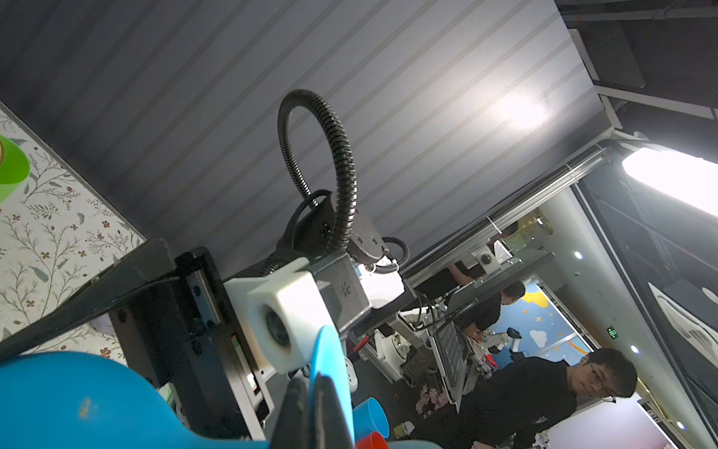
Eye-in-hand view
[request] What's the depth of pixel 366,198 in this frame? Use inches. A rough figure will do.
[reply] roughly 32 inches
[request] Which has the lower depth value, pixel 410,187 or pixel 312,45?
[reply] pixel 312,45
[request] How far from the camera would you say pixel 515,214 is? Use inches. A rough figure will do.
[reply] roughly 33 inches
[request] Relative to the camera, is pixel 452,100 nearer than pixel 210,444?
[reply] no
